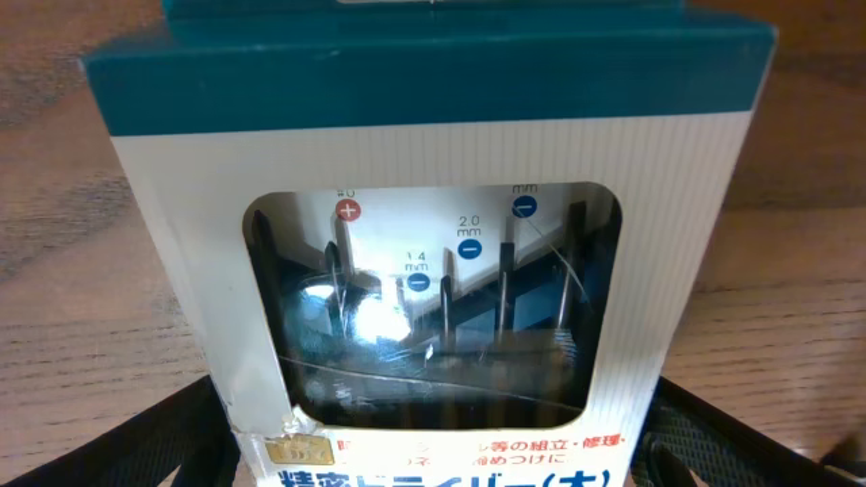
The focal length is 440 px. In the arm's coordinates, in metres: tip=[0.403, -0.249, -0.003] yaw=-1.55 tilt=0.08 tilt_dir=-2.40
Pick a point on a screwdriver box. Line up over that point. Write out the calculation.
Screwdriver box: at (428, 173)
Where the gripper would land: (428, 402)
Offset right in the image ~ -0.001 m
Offset up in the image ~ 0.058 m
Image right, in the arm's axes = (cos(yaw), sin(yaw)) = (cos(-1.55), sin(-1.55)) = (0.021, -1.000)
Image up, in the arm's axes = (-sin(yaw), cos(yaw)) = (1.000, 0.021)
Move = offset right * image right + offset up * image up = -0.001 * (0.021, -1.000) + 0.058 * (1.000, 0.021) = (0.058, 0.002) m
Goal = tip + move = (0.403, -0.249) + (0.058, 0.002) = (0.461, -0.247) m
Length of the move = sqrt(0.058**2 + 0.002**2) = 0.058 m
Already lined up (within 0.02 m)? 0.058 >= 0.02, so no
